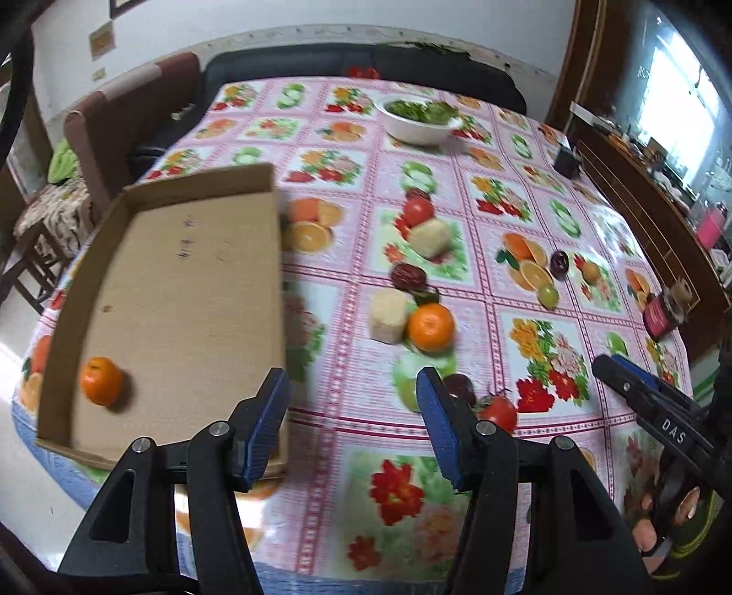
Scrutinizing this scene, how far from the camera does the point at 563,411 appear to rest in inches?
6.71

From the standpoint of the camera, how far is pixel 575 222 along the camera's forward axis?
329mm

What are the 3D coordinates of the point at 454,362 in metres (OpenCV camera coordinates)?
(0.077, 0.047, 0.199)

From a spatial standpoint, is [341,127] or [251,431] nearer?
[251,431]

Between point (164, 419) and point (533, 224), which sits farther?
point (533, 224)

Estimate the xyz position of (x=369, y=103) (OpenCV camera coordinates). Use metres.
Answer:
(0.033, -0.384, 0.455)

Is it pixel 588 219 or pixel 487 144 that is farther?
pixel 487 144

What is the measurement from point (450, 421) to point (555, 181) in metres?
0.54

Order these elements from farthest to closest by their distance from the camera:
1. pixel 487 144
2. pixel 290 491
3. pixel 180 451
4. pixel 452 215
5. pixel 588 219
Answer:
pixel 487 144
pixel 588 219
pixel 452 215
pixel 290 491
pixel 180 451

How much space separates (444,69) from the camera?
1.06 metres

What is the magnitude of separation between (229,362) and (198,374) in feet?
0.08

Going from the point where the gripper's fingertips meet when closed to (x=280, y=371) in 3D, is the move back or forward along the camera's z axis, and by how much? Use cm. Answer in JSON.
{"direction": "back", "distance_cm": 2.0}

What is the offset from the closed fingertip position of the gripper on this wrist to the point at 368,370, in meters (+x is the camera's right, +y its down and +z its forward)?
(0.012, 0.014, 0.063)

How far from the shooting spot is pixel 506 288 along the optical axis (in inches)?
9.66

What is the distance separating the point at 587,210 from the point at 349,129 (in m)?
0.44

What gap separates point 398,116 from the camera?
1.146 feet

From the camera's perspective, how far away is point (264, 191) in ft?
0.98

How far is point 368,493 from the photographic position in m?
0.14

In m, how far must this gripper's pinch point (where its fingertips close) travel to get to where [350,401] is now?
0.06

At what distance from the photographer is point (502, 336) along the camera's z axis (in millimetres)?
215

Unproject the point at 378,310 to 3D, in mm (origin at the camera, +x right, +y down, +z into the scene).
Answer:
(18, 7, 194)

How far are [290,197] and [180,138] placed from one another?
46.71 inches

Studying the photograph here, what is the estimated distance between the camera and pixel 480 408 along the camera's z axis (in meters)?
0.15

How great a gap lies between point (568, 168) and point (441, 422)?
2.031 feet

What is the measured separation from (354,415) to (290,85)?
23.99 inches

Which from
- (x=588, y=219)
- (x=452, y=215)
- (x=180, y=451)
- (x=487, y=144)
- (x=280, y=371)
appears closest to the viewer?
(x=180, y=451)

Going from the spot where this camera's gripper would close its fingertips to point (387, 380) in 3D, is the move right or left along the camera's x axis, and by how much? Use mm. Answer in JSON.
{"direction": "right", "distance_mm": 25}
